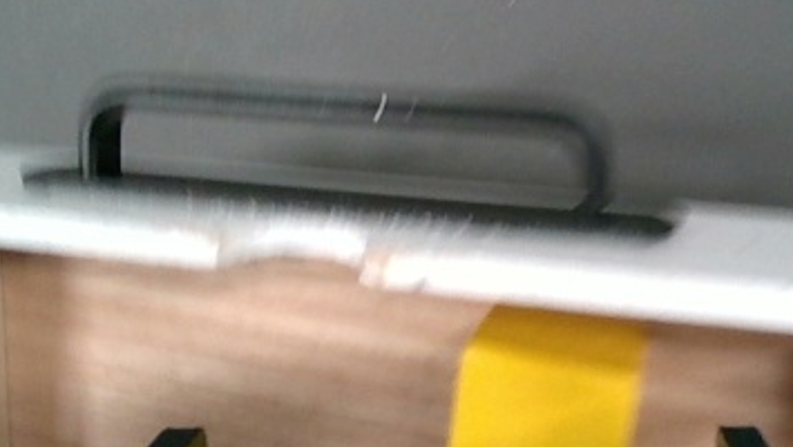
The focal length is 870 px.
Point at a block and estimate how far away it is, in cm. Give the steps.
Pixel: (546, 421)
Edge pixels: (452, 404), (634, 436)
Apparent size = √((634 − 452)² + (436 − 404)²) = 185 px
Real size ≈ 5.1 cm
Distance from the camera = focal length × real size / apparent size = 870 × 5.1 / 185 = 24.0 cm
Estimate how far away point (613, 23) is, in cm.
37.9
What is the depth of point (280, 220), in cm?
24.4
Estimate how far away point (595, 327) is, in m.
0.263
